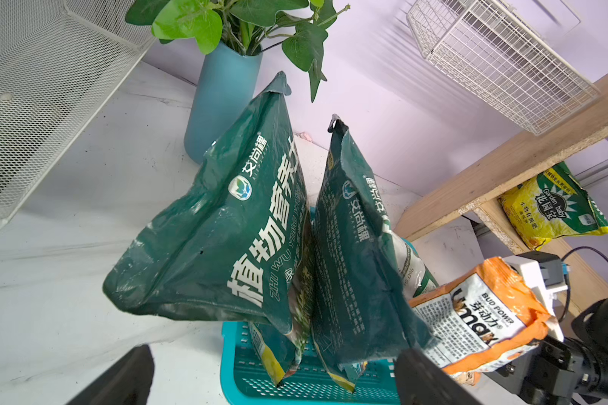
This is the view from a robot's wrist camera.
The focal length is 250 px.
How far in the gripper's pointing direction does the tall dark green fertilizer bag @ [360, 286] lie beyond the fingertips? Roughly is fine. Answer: 5 centimetres.
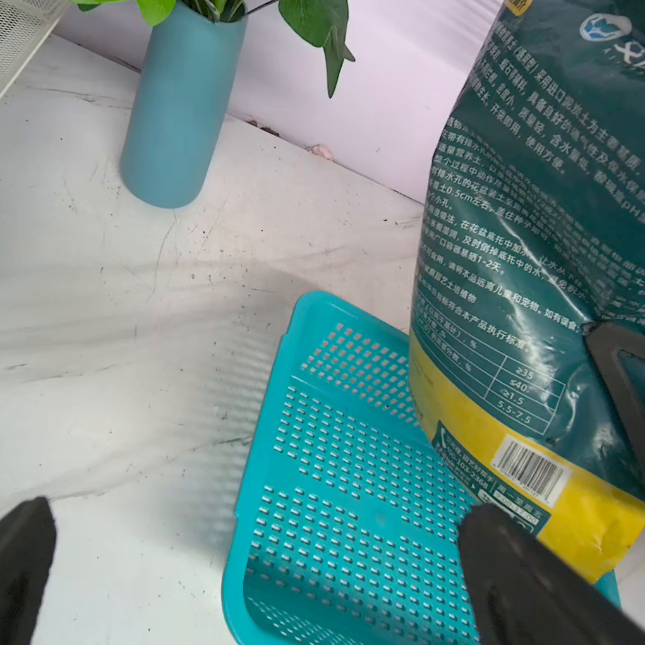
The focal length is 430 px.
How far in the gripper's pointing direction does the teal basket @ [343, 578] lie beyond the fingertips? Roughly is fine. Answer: 17 centimetres.
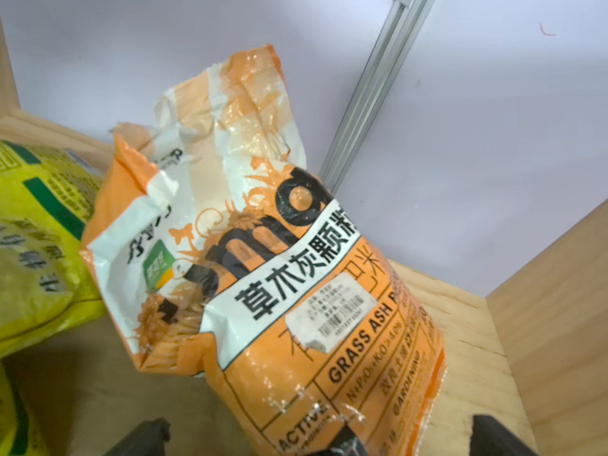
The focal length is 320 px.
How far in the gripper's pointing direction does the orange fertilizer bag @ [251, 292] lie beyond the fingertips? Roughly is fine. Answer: 4 centimetres.
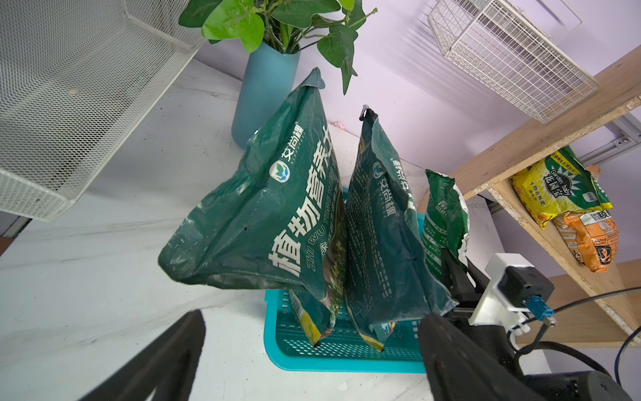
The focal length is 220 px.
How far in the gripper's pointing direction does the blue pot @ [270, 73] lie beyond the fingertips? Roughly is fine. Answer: 33 centimetres.
